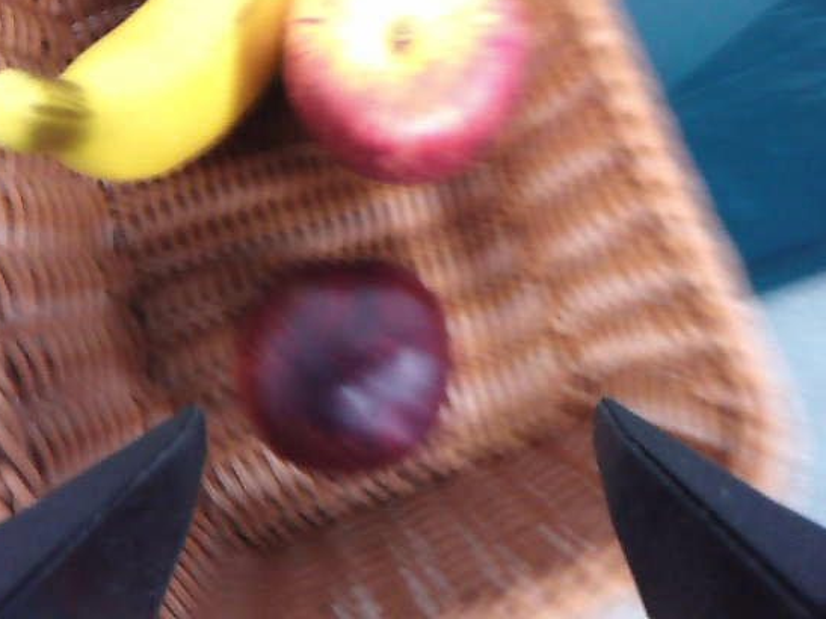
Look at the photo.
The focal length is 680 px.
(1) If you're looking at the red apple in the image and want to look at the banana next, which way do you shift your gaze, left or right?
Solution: Left
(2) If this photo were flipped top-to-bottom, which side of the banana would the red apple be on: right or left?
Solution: Right
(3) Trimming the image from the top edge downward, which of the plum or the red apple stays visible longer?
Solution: The plum
